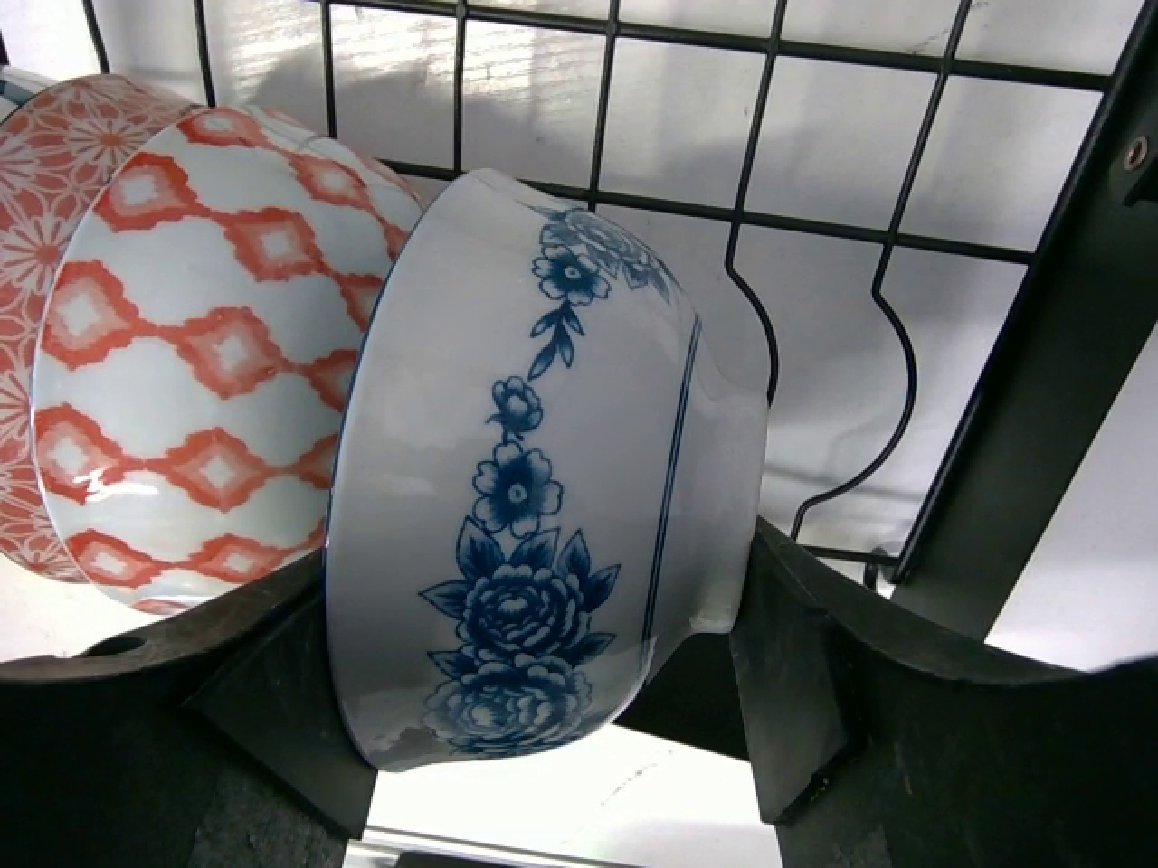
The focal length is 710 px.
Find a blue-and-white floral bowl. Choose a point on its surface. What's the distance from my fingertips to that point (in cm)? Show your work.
Where the fingertips would meet: at (567, 518), depth ≈ 14.9 cm
Blue-and-white floral bowl: at (552, 452), depth ≈ 9.2 cm
Ahead = object depth − fingertip depth = 9.2 − 14.9 = -5.7 cm
Right of the fingertips ≈ 0.0 cm
Down from the fingertips ≈ -1.5 cm
Straight-line distance = √(ahead² + right² + down²) = √((-5.7)² + 0.0² + (-1.5)²) = 5.9 cm
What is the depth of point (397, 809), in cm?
36.7
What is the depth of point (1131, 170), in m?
0.121
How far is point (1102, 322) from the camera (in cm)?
13.1
